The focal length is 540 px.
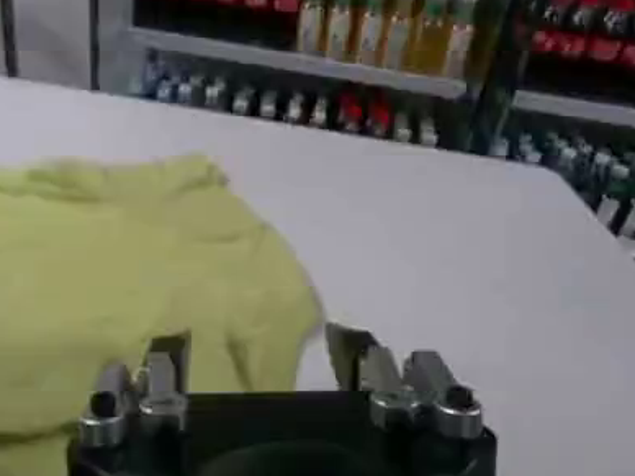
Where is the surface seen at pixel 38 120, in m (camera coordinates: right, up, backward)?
(-0.313, 0.132, -0.571)

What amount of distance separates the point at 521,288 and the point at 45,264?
0.369 metres

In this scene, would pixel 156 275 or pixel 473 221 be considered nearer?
pixel 156 275

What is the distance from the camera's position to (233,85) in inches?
59.97

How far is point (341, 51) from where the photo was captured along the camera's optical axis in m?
1.347

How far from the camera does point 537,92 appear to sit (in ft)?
4.410

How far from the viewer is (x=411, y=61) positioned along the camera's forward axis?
1.359m

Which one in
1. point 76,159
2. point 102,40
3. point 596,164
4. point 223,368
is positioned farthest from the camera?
point 596,164

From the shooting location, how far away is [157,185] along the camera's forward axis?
0.486 m

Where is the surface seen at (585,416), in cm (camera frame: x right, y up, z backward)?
(15.9, -10.7, -34.7)

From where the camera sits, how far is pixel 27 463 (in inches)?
9.38

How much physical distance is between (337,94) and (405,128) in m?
0.223

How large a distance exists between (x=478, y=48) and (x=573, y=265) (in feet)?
3.069

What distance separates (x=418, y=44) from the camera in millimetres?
1342

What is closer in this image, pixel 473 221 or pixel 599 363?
pixel 599 363

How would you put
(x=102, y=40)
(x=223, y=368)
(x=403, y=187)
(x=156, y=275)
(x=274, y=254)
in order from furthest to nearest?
1. (x=102, y=40)
2. (x=403, y=187)
3. (x=274, y=254)
4. (x=156, y=275)
5. (x=223, y=368)

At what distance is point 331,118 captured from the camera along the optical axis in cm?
147.5

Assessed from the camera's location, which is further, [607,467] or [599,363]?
[599,363]

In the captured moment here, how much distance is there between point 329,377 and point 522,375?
0.130 m

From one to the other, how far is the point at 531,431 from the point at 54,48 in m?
2.109

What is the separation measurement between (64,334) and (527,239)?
0.419 meters

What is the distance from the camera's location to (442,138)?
1533 millimetres

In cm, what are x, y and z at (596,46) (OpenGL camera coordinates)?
(64.0, 44.4, -133.0)
